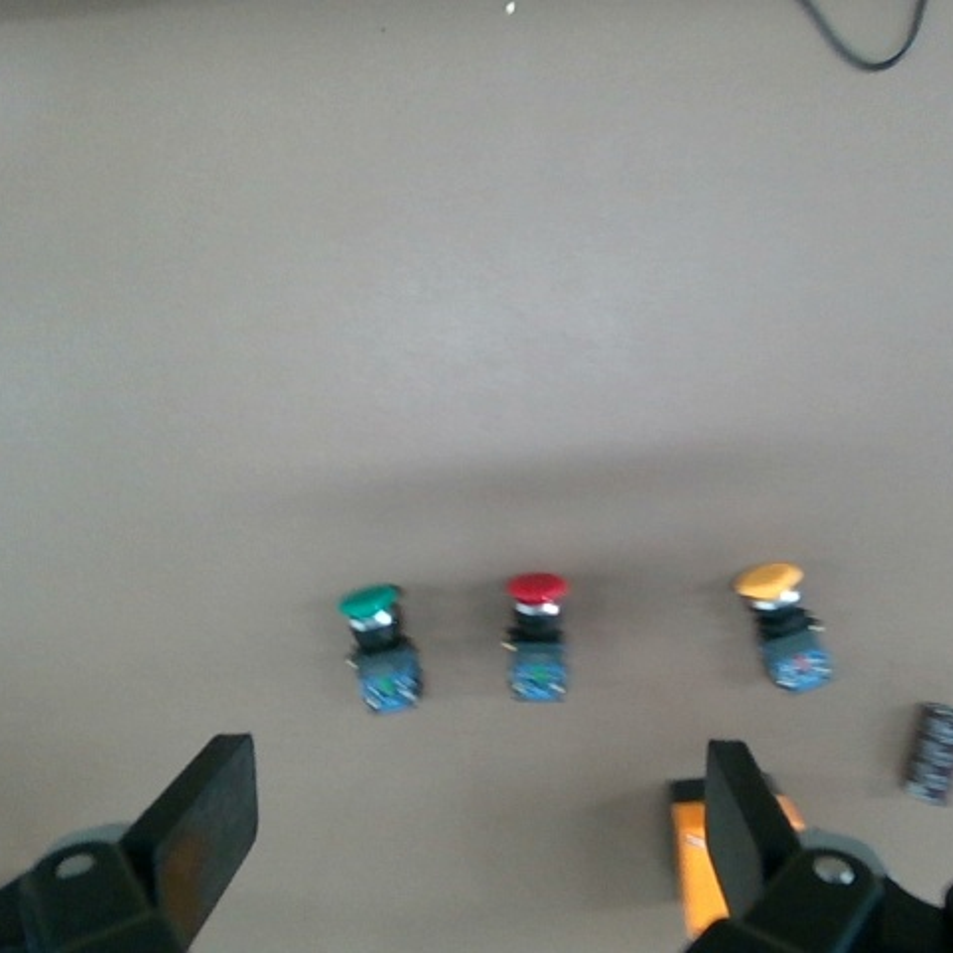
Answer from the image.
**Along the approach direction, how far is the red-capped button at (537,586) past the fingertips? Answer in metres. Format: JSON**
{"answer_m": 0.330}

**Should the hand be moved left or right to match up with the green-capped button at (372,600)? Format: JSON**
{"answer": "left"}

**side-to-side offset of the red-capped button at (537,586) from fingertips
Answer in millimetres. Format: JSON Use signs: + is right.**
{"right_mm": 13}

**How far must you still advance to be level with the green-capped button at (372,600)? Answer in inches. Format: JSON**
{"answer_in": 13.0}

